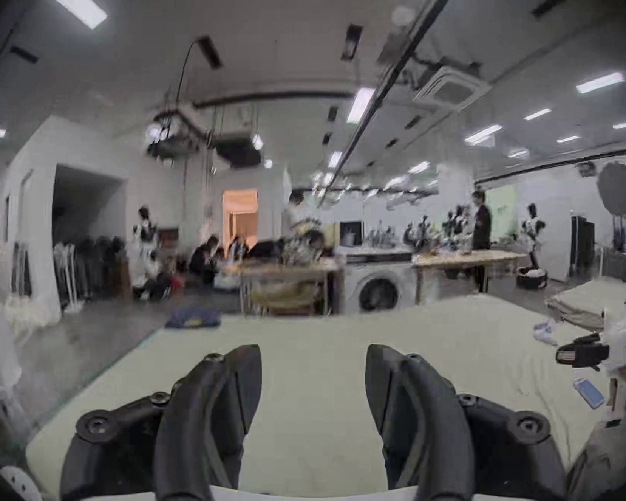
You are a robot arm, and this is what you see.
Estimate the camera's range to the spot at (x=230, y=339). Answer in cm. 92.8 centimeters
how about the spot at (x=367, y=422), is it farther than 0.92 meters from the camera No
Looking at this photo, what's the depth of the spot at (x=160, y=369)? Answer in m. 0.588 meters
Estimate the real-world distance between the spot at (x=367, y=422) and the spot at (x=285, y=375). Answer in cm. 33.2 centimeters
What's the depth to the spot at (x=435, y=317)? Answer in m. 1.099 meters
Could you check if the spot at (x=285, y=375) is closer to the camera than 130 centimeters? Yes
